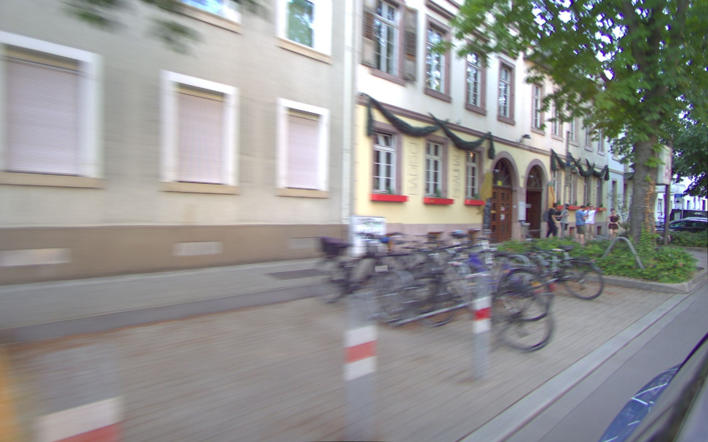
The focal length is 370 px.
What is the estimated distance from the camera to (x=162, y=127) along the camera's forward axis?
7.12m

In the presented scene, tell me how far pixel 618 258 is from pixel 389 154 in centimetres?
675

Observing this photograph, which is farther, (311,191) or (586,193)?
(586,193)

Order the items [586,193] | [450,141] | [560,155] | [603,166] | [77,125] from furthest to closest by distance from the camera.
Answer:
[603,166]
[586,193]
[560,155]
[450,141]
[77,125]

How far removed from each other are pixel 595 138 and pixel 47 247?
24050mm

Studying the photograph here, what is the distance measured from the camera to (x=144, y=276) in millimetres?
6577

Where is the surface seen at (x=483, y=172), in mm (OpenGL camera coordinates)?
(5382, 1718, -14699)

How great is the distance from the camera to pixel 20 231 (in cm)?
581

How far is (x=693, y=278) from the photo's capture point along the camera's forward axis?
778 cm

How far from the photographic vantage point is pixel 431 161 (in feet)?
42.6

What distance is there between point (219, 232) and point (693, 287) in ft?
32.1

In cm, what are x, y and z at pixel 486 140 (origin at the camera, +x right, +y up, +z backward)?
(551, 296, -1474)

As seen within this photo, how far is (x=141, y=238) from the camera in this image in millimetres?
6899

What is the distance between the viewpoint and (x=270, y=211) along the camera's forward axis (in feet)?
28.6

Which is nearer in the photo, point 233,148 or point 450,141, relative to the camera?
point 233,148

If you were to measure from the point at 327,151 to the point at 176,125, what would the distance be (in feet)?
12.1

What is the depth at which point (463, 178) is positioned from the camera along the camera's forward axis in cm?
1377

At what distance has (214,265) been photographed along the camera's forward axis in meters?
7.78

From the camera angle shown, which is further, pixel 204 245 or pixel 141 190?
pixel 204 245

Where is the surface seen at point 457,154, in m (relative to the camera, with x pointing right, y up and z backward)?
(3.97, 2.19, -13.45)

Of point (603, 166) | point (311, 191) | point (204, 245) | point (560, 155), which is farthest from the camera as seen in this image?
point (603, 166)

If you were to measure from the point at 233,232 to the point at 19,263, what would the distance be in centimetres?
352

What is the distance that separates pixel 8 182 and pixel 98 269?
72.6 inches
